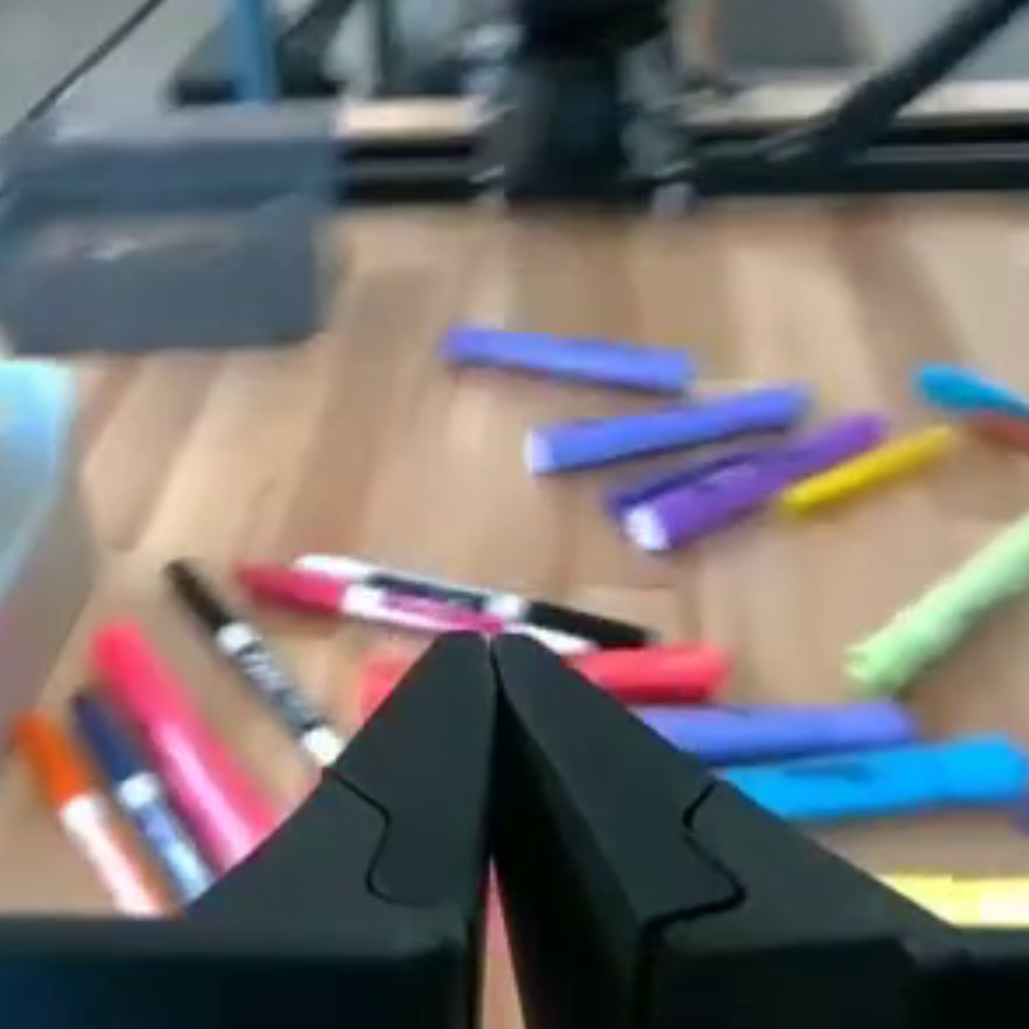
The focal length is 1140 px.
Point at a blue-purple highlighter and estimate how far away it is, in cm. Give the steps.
Pixel: (575, 446)
Edges: (525, 454), (808, 404)
Size in pixels = √((808 - 525)² + (454 - 404)²) = 287 px
Physical size ≈ 12.5 cm
Depth = focal length · physical size / size in pixels = 1140 · 12.5 / 287 = 49.7 cm
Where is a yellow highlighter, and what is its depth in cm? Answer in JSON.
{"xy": [908, 453], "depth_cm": 45.7}
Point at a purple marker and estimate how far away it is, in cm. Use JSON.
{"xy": [722, 498], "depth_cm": 44.1}
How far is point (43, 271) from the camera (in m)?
0.571
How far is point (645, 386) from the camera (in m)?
0.524
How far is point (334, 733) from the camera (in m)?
0.380
